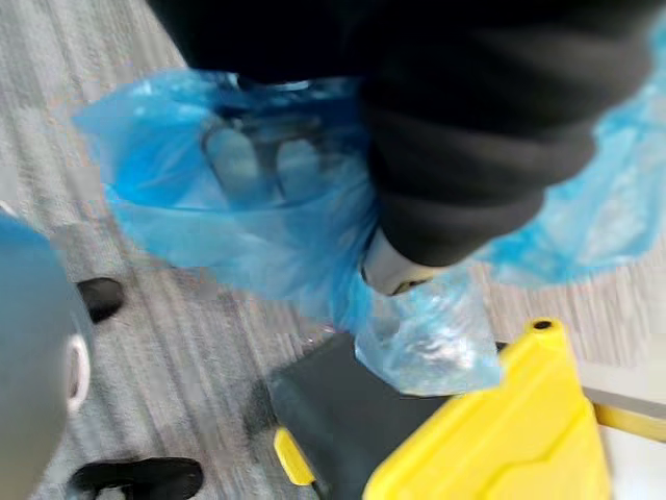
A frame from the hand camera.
The yellow lid at (489, 438) is farther from the camera than the blue bag at (239, 209) by 17.6 cm.
The spot at (609, 407) is farther from the camera than the spot at (431, 278) by 27.6 cm.
The spot at (495, 424) is farther from the camera than the spot at (583, 252) by 20.7 cm.
